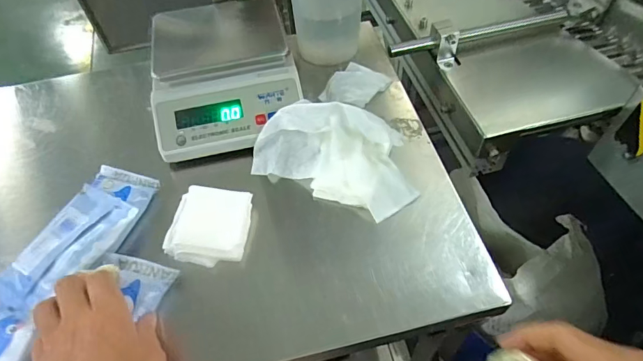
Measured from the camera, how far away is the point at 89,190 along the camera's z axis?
1.618 feet

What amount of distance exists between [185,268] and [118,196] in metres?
0.119

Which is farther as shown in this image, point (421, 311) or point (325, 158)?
point (325, 158)

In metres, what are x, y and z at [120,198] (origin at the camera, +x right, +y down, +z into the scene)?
(-0.228, 0.021, 0.485)

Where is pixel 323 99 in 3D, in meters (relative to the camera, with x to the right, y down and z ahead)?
(0.002, -0.115, 0.604)

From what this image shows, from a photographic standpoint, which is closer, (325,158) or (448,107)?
(325,158)

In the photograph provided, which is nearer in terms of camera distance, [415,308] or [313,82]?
[415,308]

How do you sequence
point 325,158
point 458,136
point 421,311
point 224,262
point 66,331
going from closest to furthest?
point 66,331, point 421,311, point 224,262, point 325,158, point 458,136

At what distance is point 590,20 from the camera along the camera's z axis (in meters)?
0.677

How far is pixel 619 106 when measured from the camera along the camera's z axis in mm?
584

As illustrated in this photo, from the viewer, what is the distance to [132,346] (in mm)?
345

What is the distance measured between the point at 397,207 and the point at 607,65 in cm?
43.5

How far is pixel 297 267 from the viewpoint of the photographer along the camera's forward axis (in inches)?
17.72

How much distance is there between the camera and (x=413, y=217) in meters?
0.486

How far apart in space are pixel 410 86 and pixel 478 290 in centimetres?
47.1

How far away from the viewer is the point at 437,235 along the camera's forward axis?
46.5cm

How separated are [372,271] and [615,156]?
423 millimetres

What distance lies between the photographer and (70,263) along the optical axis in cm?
42.7

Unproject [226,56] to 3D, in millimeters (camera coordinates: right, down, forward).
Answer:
(-142, -185, 635)

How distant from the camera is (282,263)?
454 mm

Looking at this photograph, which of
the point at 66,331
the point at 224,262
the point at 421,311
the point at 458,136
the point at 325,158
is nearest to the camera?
the point at 66,331

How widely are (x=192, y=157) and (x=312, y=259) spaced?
0.667ft

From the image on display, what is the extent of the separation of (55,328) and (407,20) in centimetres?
66.3
